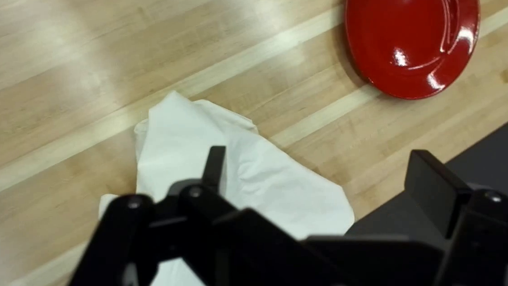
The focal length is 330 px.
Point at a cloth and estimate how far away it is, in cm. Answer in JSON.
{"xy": [279, 187], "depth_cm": 45.1}
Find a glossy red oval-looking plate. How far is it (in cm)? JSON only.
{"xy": [409, 28], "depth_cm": 53.5}
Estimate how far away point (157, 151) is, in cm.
39.1
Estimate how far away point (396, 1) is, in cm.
52.3
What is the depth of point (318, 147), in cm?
52.4
